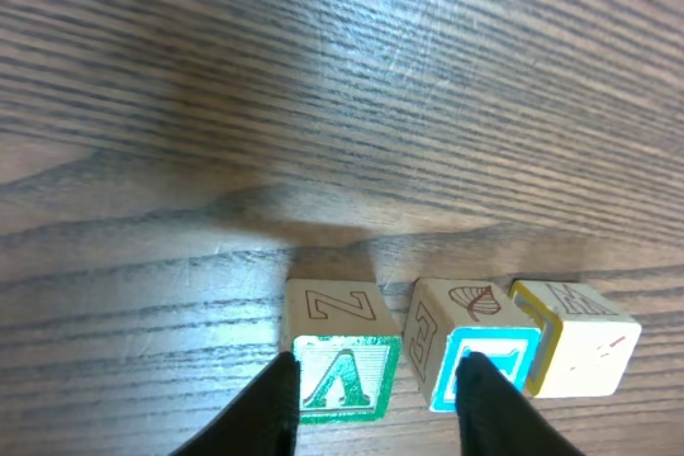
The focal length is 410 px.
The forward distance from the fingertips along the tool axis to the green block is 1cm.
